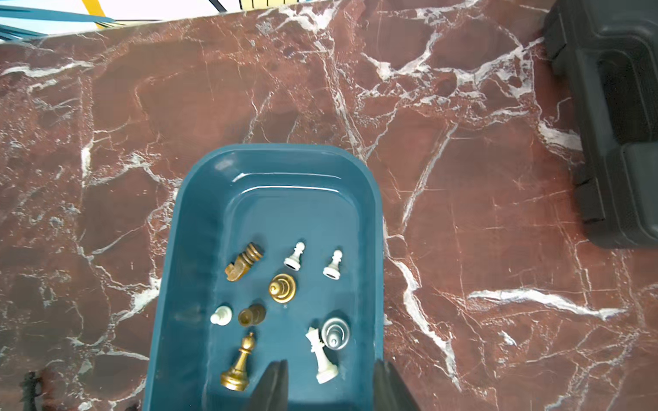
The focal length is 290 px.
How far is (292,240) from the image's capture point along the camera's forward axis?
28.5 centimetres

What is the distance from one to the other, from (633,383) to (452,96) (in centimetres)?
28.3

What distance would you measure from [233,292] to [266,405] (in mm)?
221

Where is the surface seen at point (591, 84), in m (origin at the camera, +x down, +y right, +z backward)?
(-0.098, 0.229, -0.256)

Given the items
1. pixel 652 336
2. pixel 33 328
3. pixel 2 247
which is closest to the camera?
pixel 652 336

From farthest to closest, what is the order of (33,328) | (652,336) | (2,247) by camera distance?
1. (2,247)
2. (33,328)
3. (652,336)

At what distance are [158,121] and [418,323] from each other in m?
0.338

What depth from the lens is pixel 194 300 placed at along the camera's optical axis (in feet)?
0.809

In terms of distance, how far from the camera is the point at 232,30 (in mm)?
351

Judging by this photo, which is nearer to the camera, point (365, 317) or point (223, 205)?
point (365, 317)

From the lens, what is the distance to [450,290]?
0.881 feet

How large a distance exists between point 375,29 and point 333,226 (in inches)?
8.57

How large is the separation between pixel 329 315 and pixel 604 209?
0.244 meters

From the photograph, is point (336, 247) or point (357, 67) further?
point (357, 67)

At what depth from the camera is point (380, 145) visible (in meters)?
0.305

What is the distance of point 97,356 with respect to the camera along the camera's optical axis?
27.8 centimetres

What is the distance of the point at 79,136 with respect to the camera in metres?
0.334

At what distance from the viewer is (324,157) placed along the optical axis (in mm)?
247

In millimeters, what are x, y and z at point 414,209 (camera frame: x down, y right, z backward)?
(4, 84, -288)

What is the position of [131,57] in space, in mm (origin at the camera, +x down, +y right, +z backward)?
(-165, -238, -353)

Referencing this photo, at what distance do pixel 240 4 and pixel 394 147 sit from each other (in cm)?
26.7

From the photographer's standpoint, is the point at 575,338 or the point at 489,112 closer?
the point at 575,338

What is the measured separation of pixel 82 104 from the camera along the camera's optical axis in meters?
0.343
